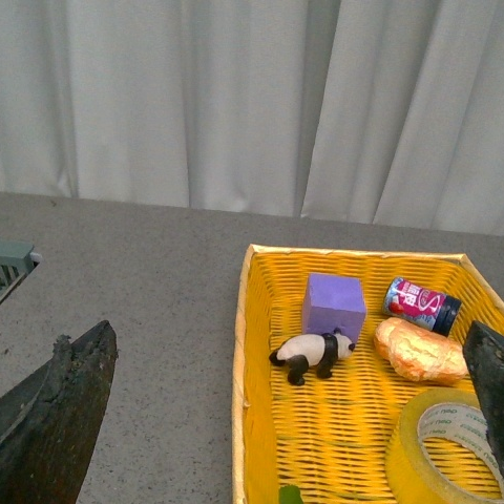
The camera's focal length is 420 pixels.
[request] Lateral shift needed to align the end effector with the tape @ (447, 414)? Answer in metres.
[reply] 0.165 m right to line up with the tape @ (447, 414).
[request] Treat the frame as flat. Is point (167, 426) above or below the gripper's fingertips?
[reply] In the frame, point (167, 426) is below the gripper's fingertips.
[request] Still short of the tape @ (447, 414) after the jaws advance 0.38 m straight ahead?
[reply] no
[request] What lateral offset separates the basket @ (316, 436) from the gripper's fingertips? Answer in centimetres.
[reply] Should be 5.3 cm right.
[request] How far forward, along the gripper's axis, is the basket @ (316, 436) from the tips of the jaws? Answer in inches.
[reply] Approx. 6.6 in.
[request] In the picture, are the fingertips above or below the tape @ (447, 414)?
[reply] The fingertips appear above the tape @ (447, 414) in the picture.
